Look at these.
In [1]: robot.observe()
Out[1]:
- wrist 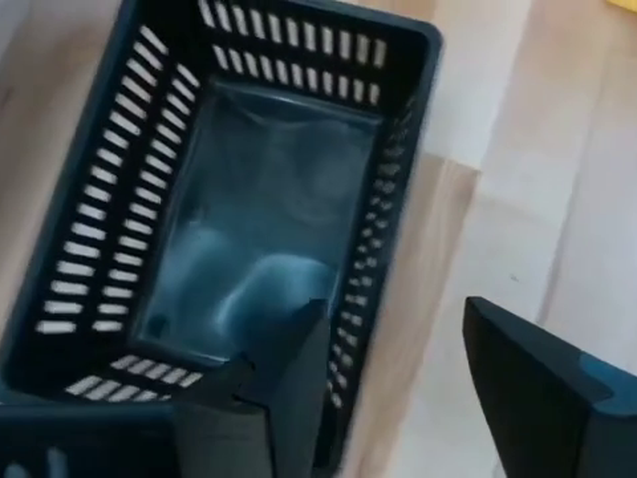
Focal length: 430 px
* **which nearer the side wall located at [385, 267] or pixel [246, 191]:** The side wall located at [385, 267]
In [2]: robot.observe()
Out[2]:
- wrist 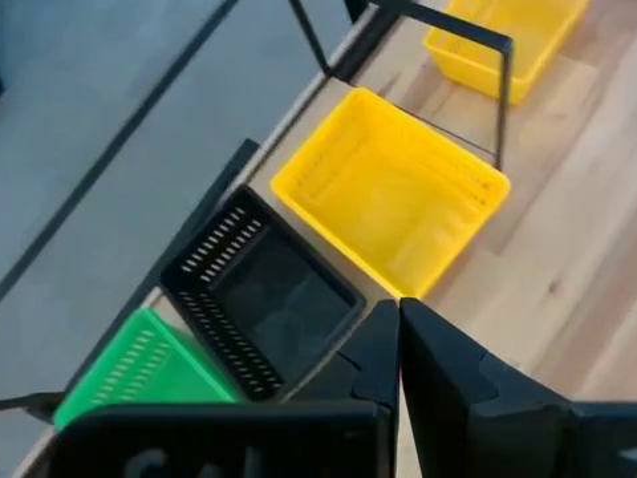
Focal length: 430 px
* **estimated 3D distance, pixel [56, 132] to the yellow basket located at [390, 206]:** 87.9 in
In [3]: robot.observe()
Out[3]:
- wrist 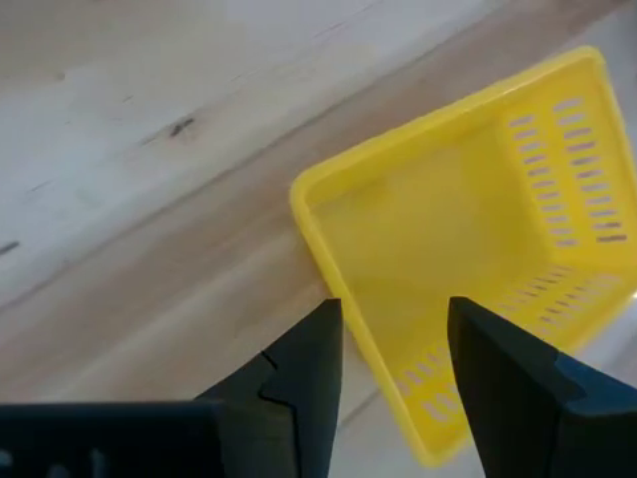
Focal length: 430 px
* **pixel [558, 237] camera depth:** 9.0 in
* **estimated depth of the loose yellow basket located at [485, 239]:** 8.8 in
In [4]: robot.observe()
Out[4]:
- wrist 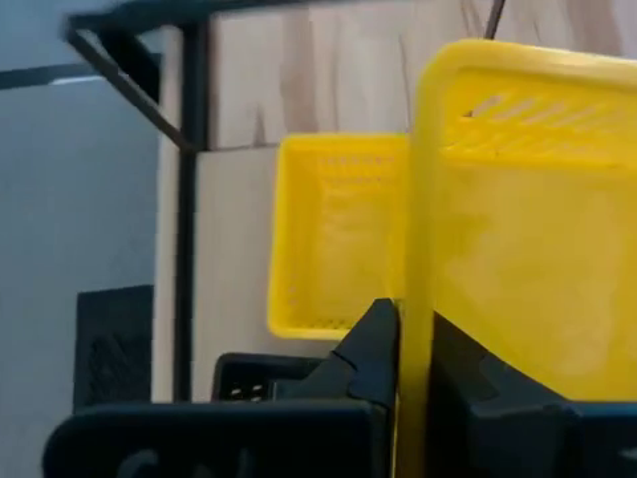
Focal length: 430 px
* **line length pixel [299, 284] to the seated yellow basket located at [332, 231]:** 1.9 in
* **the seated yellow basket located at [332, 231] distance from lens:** 11.4 in
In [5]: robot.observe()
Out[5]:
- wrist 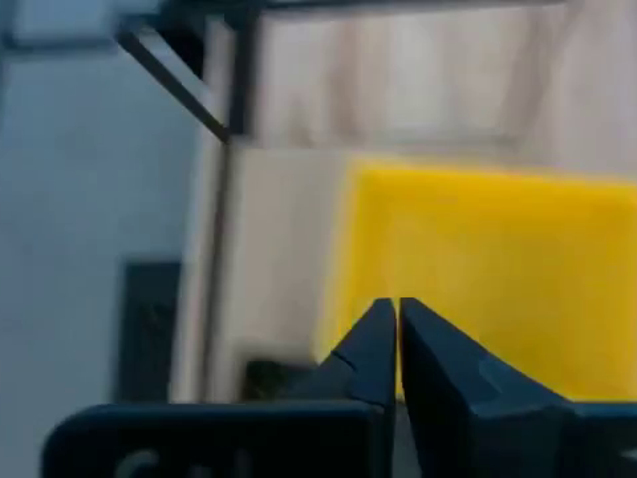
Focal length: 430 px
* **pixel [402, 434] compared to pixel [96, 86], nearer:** Pixel [402, 434]
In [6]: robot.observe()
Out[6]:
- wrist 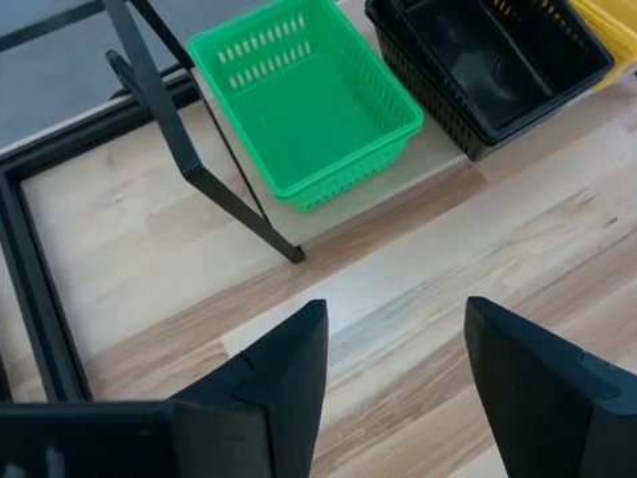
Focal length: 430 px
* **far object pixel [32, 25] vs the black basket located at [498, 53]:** Pixel [32, 25]
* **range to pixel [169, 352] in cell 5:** 26.0 in
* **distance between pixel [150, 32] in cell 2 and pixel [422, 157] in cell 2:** 86.0 in
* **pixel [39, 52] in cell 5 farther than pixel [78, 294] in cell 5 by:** 10.4 in
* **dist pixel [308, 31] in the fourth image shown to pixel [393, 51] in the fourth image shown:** 3.2 in
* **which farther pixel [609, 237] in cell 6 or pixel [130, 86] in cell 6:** Pixel [130, 86] in cell 6
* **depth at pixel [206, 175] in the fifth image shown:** 14.6 in
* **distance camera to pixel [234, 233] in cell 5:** 12.8 in
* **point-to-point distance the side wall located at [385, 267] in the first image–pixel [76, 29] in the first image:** 7.7 in
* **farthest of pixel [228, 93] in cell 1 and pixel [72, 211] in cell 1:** Pixel [228, 93] in cell 1
